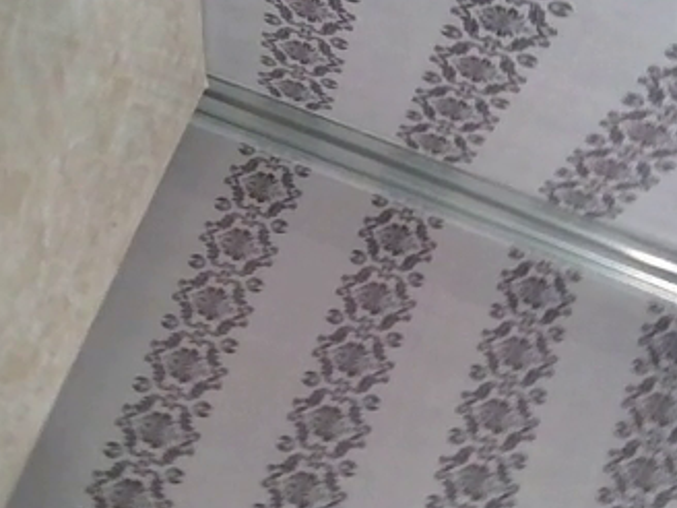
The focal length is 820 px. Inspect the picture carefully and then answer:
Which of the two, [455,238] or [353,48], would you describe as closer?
[353,48]

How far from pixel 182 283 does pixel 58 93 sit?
34.6 centimetres

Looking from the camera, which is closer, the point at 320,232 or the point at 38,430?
the point at 38,430

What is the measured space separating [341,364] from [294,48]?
10.71 inches

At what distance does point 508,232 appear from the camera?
768 mm

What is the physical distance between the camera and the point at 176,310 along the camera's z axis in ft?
2.327

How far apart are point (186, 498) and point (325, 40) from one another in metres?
0.389

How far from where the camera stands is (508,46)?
0.584 metres

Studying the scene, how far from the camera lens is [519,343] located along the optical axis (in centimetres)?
74.4

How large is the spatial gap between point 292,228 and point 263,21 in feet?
0.627

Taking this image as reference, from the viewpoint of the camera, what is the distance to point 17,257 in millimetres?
413

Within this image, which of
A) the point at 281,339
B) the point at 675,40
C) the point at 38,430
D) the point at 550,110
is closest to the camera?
the point at 675,40

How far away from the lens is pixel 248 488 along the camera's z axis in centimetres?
67.0

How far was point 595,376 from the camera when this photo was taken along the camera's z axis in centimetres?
74.4

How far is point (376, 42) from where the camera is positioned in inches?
24.77

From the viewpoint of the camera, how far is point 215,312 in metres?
0.714

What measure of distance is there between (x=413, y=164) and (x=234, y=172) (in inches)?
6.55

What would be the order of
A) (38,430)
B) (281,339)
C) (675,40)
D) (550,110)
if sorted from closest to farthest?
(675,40) → (38,430) → (550,110) → (281,339)

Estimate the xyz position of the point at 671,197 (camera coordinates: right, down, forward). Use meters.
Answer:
(0.269, -0.046, 0.683)

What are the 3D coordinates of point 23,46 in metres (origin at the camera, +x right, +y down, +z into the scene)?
(-0.132, -0.087, 0.332)

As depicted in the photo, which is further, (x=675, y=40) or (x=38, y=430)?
(x=38, y=430)

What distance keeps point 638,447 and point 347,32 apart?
43.6cm

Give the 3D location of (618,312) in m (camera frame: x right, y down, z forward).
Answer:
(0.254, 0.054, 0.765)
